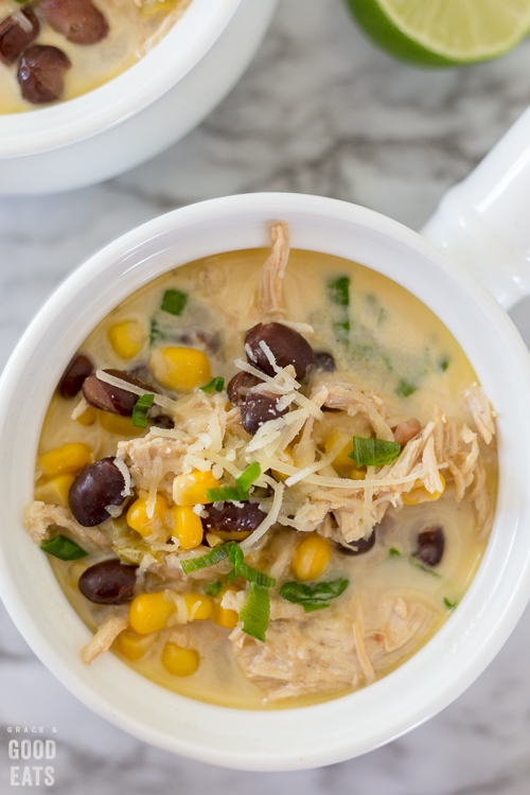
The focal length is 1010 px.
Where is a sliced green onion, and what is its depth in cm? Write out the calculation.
Location: (313, 594)
Opposite edges: (280, 595), (346, 588)
Span in the image = sqrt((346 - 280)**2 + (595 - 588)**2) = 66 px
Actual span ~ 1.4 cm
Distance from the camera = focal length * actual span / span in the image = 1010 * 1.4 / 66 = 21.4 cm
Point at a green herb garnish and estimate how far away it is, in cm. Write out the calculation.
Location: (233, 559)
Opposite edges: (182, 561), (274, 578)
Span in the image = sqrt((274 - 182)**2 + (578 - 561)**2) = 94 px
Actual span ~ 1.8 cm
Distance from the camera = focal length * actual span / span in the image = 1010 * 1.8 / 94 = 19.3 cm
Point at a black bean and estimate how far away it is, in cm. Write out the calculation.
Location: (96, 492)
Opposite edges: (80, 524), (113, 459)
Span in the image = sqrt((113 - 80)**2 + (524 - 459)**2) = 73 px
Actual span ~ 1.4 cm
Distance from the camera = focal length * actual span / span in the image = 1010 * 1.4 / 73 = 19.4 cm
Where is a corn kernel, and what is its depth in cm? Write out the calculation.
Location: (179, 368)
Opposite edges: (149, 363), (209, 373)
Span in the image = sqrt((209 - 149)**2 + (373 - 363)**2) = 61 px
Actual span ~ 1.2 cm
Distance from the camera = focal length * actual span / span in the image = 1010 * 1.2 / 61 = 19.9 cm
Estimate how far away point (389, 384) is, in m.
0.212
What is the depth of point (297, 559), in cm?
20.5
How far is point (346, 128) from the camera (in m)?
0.236
